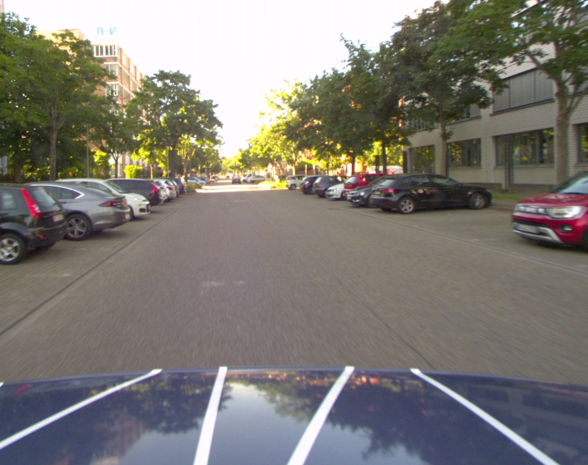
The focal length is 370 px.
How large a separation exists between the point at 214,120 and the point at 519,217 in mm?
27894

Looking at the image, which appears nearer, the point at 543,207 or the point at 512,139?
the point at 543,207

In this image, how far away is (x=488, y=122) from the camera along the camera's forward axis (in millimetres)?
27060

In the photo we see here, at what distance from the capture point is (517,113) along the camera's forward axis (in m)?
24.6

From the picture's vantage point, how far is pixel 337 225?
12.3 meters

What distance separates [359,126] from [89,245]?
20.0 m

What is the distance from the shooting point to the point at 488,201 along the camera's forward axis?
15098 millimetres

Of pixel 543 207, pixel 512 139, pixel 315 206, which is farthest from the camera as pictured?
pixel 512 139

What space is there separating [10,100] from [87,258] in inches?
715

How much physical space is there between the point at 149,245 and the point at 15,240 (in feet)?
11.1

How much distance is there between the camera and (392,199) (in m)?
14.2

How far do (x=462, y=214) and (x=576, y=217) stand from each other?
6925mm

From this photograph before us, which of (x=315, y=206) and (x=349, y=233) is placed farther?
(x=315, y=206)

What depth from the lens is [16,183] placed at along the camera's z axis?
22.1 meters

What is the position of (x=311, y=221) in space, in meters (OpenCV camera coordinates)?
(0.48, -0.40, 13.18)

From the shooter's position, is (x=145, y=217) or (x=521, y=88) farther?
(x=521, y=88)

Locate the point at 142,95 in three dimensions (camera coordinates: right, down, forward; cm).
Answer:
(-1410, -1262, 3148)

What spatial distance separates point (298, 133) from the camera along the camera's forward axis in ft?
113

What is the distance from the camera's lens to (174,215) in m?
16.0

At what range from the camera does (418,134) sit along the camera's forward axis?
3585cm

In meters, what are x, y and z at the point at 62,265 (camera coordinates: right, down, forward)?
(-4.49, 0.68, 6.68)

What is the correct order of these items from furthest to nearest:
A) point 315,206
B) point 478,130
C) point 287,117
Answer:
point 287,117 > point 478,130 > point 315,206

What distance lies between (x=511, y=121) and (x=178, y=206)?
68.8 feet
